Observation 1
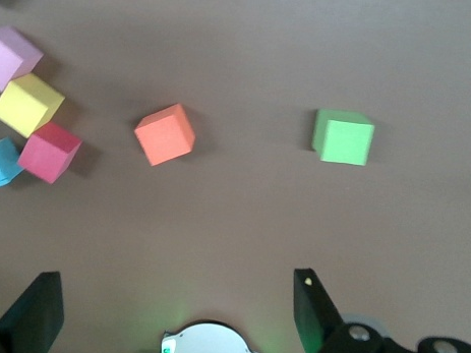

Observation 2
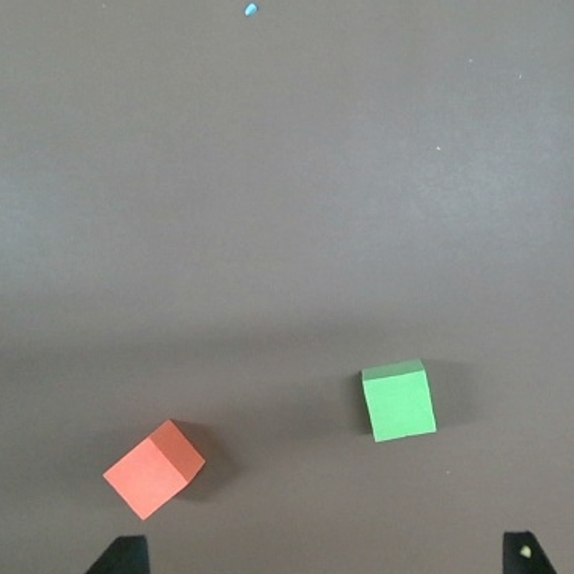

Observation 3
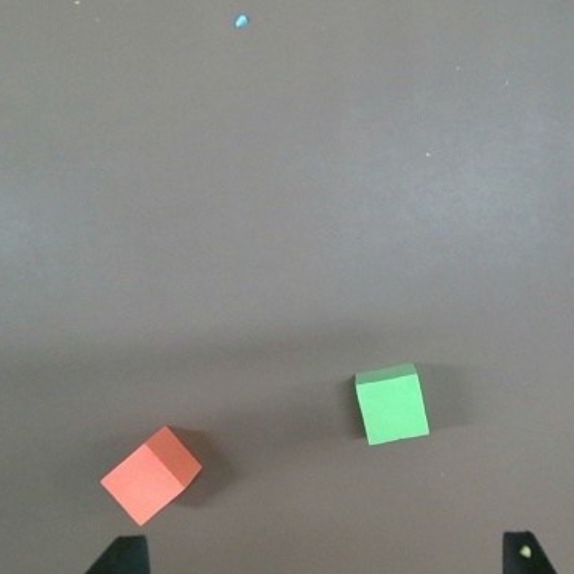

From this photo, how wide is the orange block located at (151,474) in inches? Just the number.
3.3
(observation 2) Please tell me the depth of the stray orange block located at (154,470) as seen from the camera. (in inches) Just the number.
22.5
